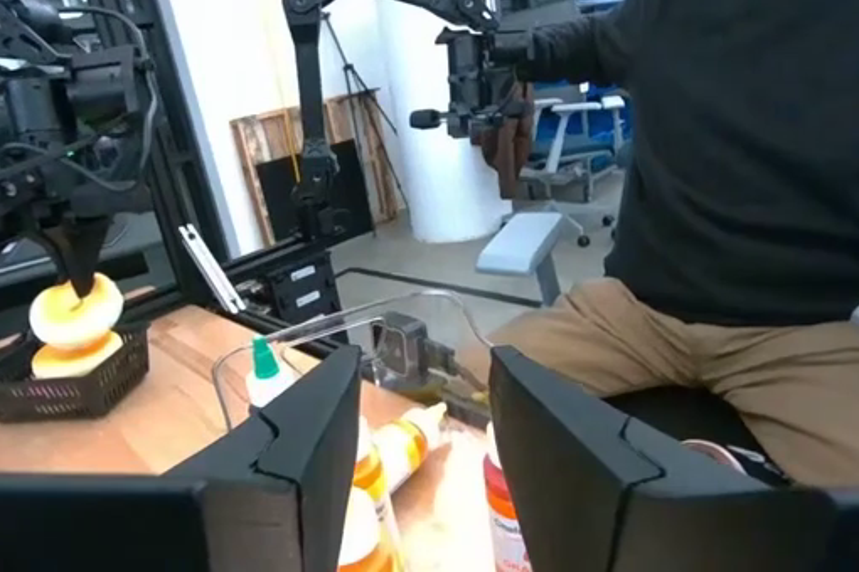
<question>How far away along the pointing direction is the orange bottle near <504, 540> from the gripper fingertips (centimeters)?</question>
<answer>9.4 centimeters</answer>
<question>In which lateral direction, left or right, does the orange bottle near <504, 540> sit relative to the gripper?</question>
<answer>Right</answer>
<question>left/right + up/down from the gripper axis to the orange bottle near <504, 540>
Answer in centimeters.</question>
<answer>Right: 5.0 centimeters and down: 14.3 centimeters</answer>
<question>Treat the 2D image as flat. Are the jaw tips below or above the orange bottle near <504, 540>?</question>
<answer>Above</answer>
